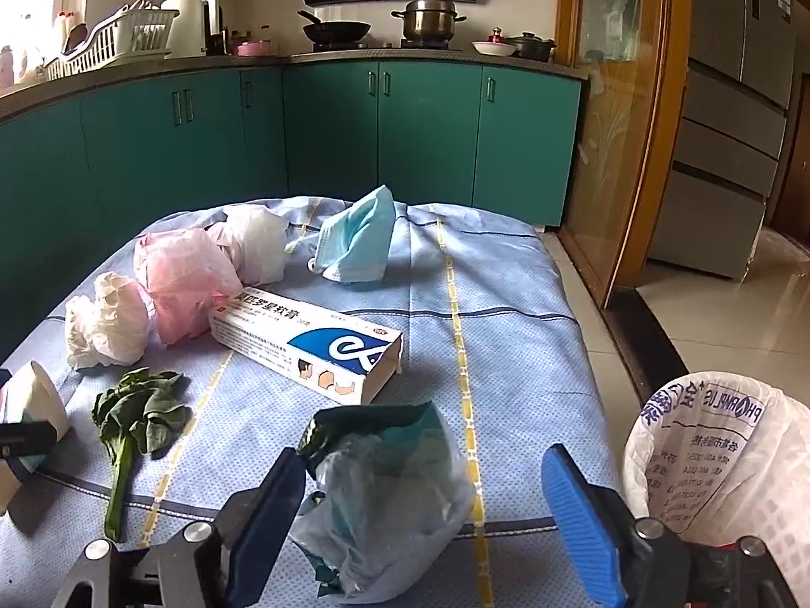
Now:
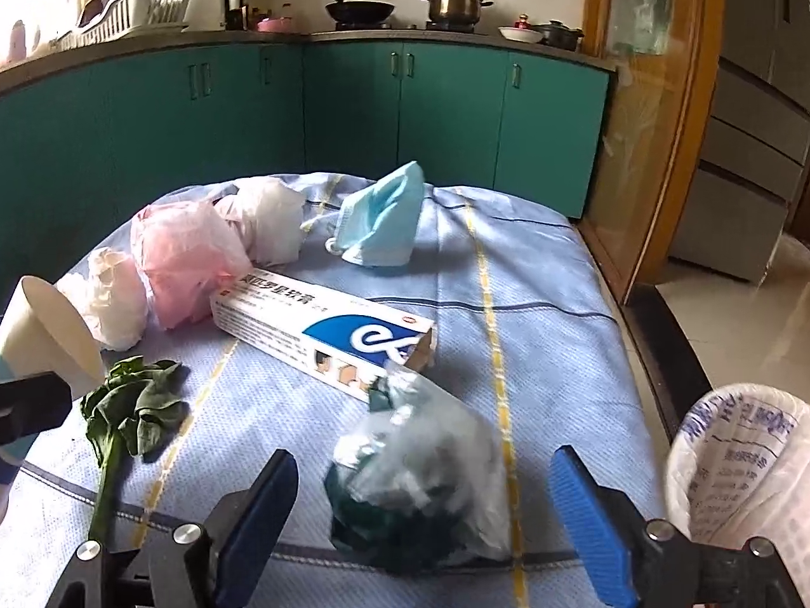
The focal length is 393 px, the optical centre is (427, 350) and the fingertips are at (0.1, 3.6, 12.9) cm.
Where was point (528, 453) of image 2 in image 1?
[489, 438]
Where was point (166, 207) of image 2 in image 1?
[165, 234]
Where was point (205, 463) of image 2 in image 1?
[208, 457]
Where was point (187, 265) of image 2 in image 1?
[186, 287]
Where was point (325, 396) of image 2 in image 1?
[308, 398]
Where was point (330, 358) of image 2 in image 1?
[311, 365]
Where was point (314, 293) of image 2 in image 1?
[299, 309]
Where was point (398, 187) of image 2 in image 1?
[370, 210]
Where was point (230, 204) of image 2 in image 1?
[220, 230]
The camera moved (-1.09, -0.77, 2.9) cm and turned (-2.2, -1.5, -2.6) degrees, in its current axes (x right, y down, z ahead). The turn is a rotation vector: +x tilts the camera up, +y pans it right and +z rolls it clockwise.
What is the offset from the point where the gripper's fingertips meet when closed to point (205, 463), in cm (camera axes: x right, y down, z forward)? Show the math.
Same point in image 1: (208, 457)
Lens distortion: noticeable, but triangulation still works here
Without the rotation = (208, 457) rotated by (2.2, 1.5, 2.6) degrees = (219, 430)
Shift in y = 430 - 463 = -33 px
Pixels from centre = 430 - 350 = 80 px
Depth = (focal length * move down - pixels from centre * move ahead) / shift = (393 * (-0.77) - 80 * 2.9) / (-33) = (-302.61 - 232) / (-33) = -534.61 / (-33) = 16.2 cm
Right of the camera ~ -10.7 cm
Down from the camera ~ 5.5 cm
From the fingertips = (right, down, depth) - fingertips = (-10.7, 5.5, 16.2) - (0.1, 3.6, 12.9) = (-10.8, 1.9, 3.3) cm
Between the fingers? no
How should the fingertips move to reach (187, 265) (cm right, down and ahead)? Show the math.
Same point in image 1: (186, 287)
Lens distortion: too large to triangulate
Estimated depth ~ 19.2 cm
Right of the camera ~ -13.8 cm
Down from the camera ~ -4.9 cm
From the fingertips = (right, down, depth) - fingertips = (-13.8, -4.9, 19.2) - (0.1, 3.6, 12.9) = (-13.9, -8.5, 6.3) cm
Between the fingers? no
